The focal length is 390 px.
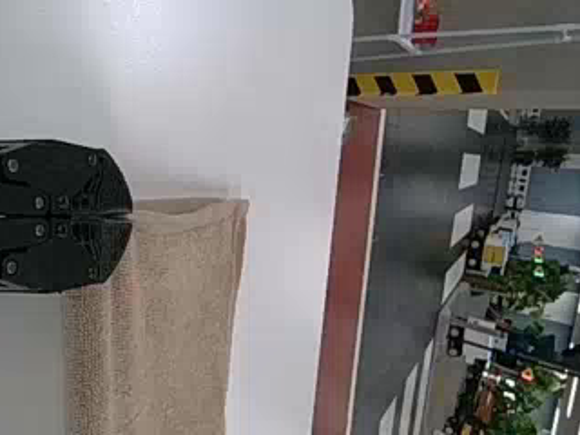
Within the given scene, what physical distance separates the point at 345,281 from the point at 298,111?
8.205ft

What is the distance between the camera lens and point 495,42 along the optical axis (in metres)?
1.665

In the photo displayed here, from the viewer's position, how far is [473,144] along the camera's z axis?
6.678 m

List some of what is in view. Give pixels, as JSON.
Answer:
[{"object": "towel", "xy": [178, 318]}]

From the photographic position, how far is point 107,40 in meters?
0.237

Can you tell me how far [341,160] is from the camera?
2466 millimetres

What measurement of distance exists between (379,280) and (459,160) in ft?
10.238

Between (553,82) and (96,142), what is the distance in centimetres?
188.7

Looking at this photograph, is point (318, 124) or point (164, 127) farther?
point (318, 124)

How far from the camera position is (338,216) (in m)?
2.554

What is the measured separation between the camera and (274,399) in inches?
18.57

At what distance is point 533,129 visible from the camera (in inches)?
497.37

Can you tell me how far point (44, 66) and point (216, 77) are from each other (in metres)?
0.136

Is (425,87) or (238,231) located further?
(425,87)

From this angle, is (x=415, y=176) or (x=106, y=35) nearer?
(x=106, y=35)

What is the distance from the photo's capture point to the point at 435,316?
6066 mm

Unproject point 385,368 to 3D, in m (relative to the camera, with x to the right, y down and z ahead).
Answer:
(0.968, 1.554, 4.096)

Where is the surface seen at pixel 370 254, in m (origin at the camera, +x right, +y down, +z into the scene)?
(0.636, 0.296, 3.186)
